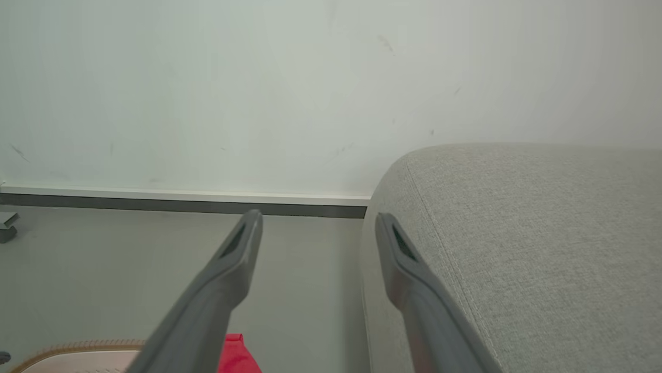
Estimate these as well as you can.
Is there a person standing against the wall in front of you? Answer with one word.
No

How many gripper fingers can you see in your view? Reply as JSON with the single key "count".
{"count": 2}

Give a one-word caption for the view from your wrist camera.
Indoors

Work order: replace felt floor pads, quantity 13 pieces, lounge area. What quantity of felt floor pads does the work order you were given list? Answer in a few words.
13 pieces

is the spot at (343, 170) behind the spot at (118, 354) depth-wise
Yes.

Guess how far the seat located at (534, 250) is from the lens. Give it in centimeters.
The camera is separated from the seat located at (534, 250) by 22.7cm.

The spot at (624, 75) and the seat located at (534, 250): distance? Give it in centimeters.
Straight-line distance, the spot at (624, 75) to the seat located at (534, 250): 63.4cm.

